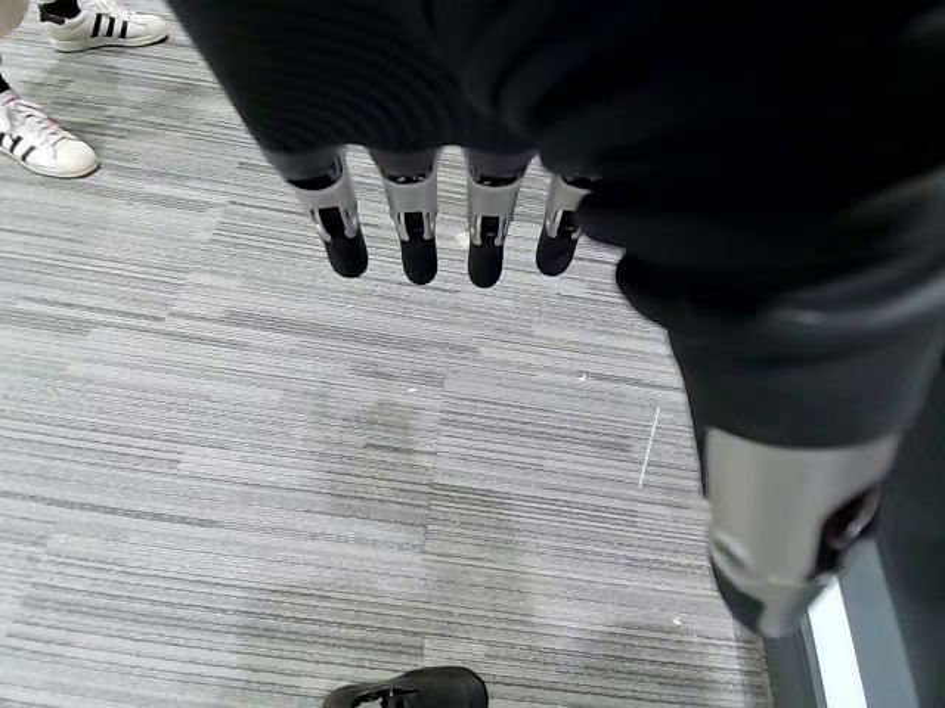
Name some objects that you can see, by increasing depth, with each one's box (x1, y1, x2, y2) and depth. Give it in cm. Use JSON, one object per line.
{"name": "white sneaker", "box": [0, 90, 99, 178], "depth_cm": 87.3}
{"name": "white sneaker", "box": [41, 0, 168, 53], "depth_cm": 110.1}

